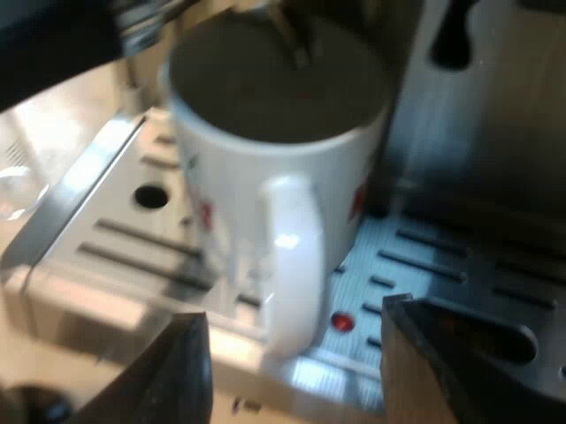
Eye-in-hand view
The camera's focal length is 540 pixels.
the mug handle at [295, 233] width	0.6 inches.
